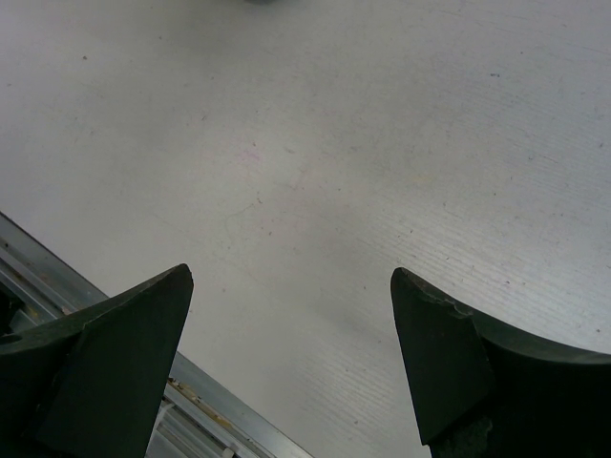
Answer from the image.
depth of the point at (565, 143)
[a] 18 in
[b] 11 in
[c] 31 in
b

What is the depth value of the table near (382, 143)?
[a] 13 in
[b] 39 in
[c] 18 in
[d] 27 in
a

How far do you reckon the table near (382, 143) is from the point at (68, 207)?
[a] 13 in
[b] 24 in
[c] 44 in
a

